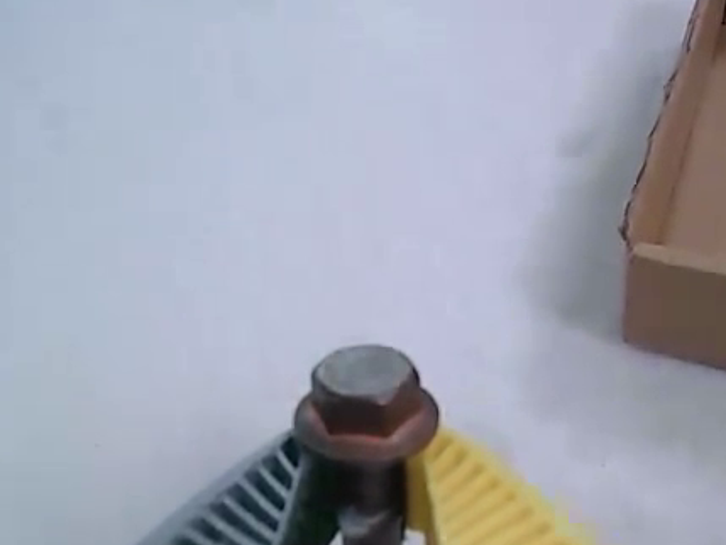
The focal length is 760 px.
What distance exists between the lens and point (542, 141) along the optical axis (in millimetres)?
263

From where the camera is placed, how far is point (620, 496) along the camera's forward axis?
18.5 cm

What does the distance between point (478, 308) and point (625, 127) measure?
8.7 centimetres

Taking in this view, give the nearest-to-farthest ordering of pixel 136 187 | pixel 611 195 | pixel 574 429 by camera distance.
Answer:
1. pixel 574 429
2. pixel 611 195
3. pixel 136 187

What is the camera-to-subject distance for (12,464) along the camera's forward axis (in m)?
0.231

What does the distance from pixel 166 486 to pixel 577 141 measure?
17.1 centimetres

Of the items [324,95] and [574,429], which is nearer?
[574,429]

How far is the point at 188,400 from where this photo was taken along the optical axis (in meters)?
0.231

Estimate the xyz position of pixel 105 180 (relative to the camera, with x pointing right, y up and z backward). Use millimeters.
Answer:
(-99, 35, -300)

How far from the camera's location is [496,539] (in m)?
0.094

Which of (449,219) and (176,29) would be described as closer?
(449,219)

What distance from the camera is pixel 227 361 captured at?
23.7cm

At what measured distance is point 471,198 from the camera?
254mm

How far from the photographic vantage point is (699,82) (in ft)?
0.787

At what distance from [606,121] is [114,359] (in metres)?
0.182

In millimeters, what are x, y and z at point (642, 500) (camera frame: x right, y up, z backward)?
(68, -56, -183)

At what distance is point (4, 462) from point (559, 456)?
0.162 meters

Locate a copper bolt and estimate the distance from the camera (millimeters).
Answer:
[363,447], 104 millimeters
